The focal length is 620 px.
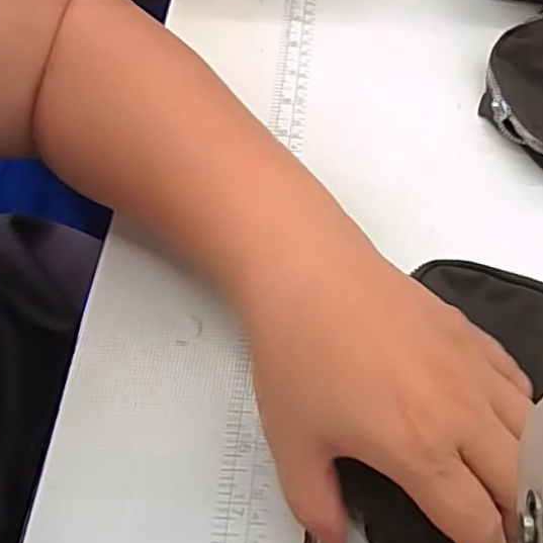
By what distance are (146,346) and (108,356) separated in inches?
0.73

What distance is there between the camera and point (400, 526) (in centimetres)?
25.5

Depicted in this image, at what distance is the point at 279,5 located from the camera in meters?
0.428

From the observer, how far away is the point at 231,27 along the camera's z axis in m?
0.420

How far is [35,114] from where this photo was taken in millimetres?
319

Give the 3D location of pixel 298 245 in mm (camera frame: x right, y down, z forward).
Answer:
(12, -11, 243)

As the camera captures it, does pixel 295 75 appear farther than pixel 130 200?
Yes

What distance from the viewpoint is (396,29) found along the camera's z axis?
407 millimetres

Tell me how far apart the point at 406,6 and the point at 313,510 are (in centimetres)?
33.6

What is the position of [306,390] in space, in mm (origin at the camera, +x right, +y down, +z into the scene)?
(15, 43, 239)

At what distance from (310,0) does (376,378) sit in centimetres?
30.5

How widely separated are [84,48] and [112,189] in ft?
0.228

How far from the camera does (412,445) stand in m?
0.225

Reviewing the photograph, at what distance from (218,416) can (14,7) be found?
0.717 ft

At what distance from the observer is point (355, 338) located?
9.09 inches

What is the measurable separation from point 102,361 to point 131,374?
1.7 centimetres

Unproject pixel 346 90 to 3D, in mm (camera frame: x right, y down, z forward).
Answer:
(50, -118, 387)

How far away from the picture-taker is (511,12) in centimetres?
41.0

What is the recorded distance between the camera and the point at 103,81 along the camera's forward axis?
29.7 cm
